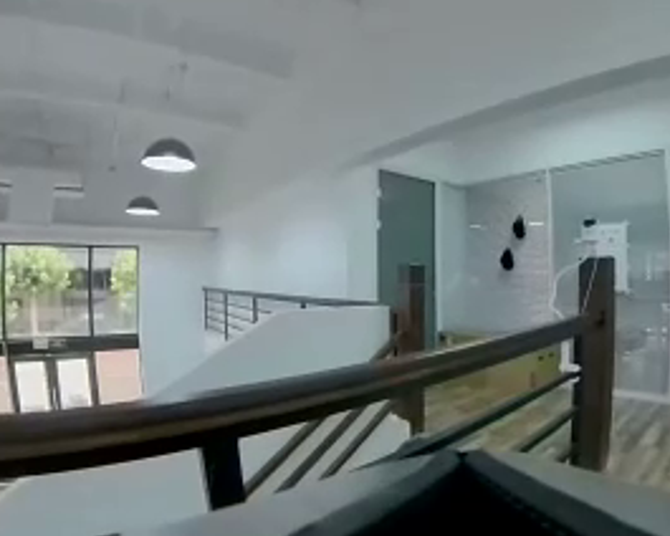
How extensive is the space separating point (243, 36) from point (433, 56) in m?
2.571

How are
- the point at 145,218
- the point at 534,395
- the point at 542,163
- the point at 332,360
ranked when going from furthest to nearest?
the point at 145,218, the point at 542,163, the point at 332,360, the point at 534,395

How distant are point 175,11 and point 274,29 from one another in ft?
3.406

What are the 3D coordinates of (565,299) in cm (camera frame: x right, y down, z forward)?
(241.5, 34.9, 355.7)

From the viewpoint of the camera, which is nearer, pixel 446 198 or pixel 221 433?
pixel 221 433

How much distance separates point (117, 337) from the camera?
661.2 cm

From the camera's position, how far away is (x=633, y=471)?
1.721 metres

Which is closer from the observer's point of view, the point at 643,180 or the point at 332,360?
the point at 332,360

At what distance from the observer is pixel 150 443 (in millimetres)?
545

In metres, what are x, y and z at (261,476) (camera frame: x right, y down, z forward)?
(-0.462, 1.171, 2.097)

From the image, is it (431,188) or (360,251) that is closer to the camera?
(360,251)

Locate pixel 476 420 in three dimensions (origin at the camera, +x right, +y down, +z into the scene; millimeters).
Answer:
(381, 440, 984)

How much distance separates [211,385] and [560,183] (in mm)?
3792

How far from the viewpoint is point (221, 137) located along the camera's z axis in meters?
6.112

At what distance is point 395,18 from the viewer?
283.0 centimetres

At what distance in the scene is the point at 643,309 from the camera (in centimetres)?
282.9

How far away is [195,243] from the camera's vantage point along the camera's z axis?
23.349 ft

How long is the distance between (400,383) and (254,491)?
178.4cm

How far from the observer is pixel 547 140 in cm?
366.6

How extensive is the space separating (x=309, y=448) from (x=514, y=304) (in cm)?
294.6

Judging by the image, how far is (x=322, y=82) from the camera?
3.806m

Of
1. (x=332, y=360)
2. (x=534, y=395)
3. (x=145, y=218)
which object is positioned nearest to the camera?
(x=534, y=395)

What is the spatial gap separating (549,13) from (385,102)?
4.746 feet
